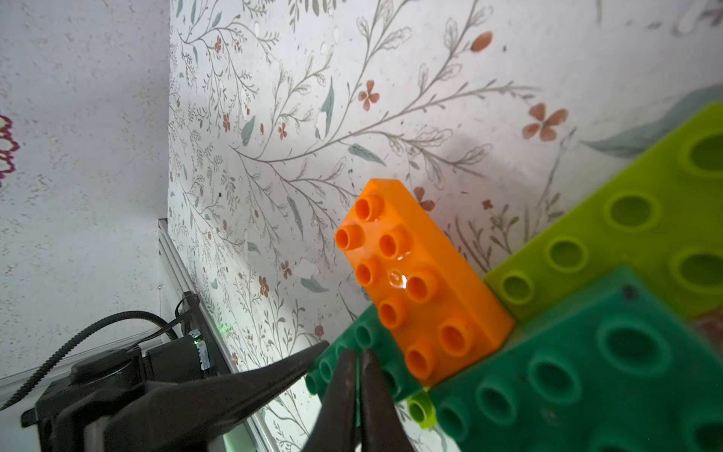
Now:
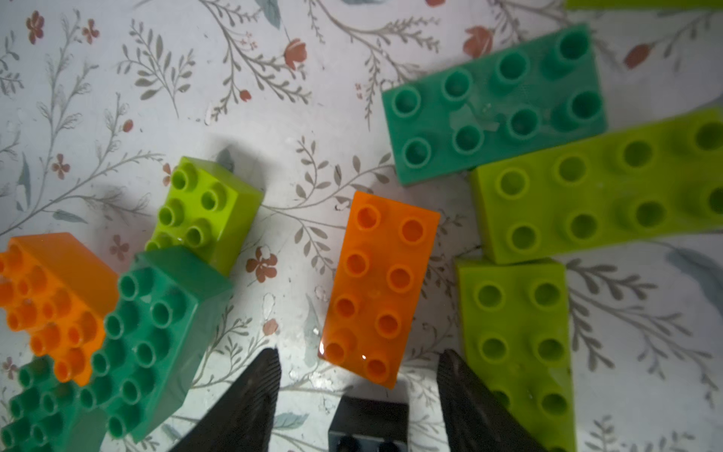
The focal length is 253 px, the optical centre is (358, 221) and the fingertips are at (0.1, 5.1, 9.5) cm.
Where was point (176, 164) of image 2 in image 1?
[559, 104]
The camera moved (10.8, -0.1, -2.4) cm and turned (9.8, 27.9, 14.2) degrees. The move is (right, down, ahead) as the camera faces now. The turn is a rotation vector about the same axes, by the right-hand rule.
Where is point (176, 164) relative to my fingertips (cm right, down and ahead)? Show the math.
Match in image 1: (559, 104)
Lens distortion: small
Without the rotation = (559, 104) rotated by (-9.8, -27.9, -14.2) degrees = (380, 148)
Parallax in x = 380 − 176 = 204 px
Pixels from centre = 380 − 358 = 22 px
Depth = (focal length × move right − pixels from centre × move ahead) / parallax = (253 × 10.8 − 22 × (-2.4)) / 204 = (2732.4 − (-52.8)) / 204 = 2785.2 / 204 = 13.7 cm
Right of the camera ≈ -9.9 cm
Down from the camera ≈ -2.9 cm
From the fingertips = (right, down, depth) − fingertips = (-9.9, -2.9, 13.7) − (0.1, 5.1, 9.5) = (-10.0, -8.0, 4.2) cm
Would closing now pinch that exact spot? no
